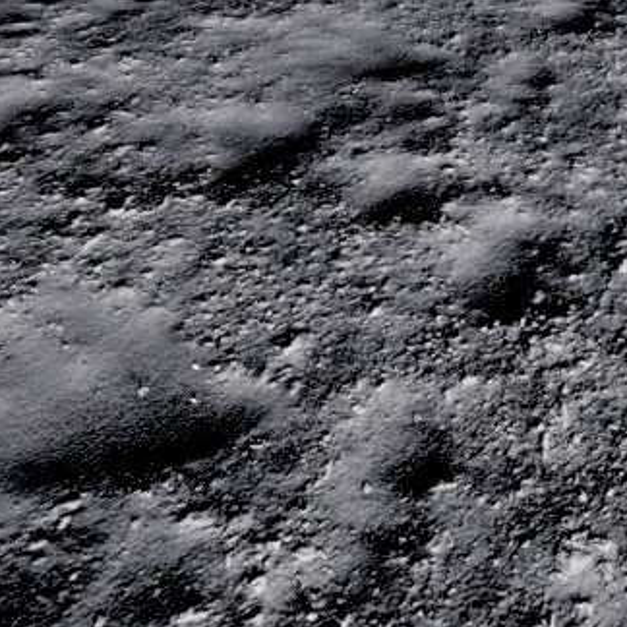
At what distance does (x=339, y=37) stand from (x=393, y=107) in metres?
1.31

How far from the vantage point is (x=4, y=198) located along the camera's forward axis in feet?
15.0

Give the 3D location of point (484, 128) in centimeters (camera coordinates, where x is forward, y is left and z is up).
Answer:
(510, -146, 156)

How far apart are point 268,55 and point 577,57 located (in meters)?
3.03

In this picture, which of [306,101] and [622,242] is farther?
[306,101]

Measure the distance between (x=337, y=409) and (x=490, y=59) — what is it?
4170mm

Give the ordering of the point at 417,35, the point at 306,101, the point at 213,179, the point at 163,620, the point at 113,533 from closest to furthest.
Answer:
the point at 163,620
the point at 113,533
the point at 213,179
the point at 306,101
the point at 417,35

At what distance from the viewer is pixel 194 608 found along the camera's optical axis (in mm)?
2810

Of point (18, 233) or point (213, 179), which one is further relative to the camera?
point (213, 179)

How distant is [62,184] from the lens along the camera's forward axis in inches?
183

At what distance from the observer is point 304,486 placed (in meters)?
3.14

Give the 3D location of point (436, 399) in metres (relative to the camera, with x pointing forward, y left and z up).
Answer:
(3.45, -0.71, -0.48)

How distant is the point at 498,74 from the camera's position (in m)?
5.66

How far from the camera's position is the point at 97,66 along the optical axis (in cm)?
573

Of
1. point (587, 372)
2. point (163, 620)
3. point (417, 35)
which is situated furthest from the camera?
point (417, 35)

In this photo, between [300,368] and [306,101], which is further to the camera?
[306,101]

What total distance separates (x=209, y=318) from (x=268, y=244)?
0.71 meters

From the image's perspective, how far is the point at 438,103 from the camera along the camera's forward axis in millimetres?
5345

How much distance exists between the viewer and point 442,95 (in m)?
5.43

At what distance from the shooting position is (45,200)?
4.55 m

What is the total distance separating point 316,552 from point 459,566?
0.68m

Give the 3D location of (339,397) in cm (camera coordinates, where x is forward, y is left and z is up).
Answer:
(347, -16, -47)

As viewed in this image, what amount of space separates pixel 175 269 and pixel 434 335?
5.65 feet
